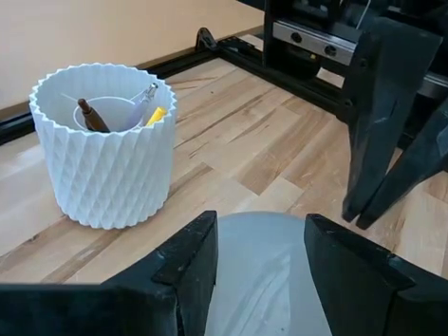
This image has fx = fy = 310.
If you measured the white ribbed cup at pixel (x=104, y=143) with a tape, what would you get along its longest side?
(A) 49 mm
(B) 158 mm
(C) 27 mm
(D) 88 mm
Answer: B
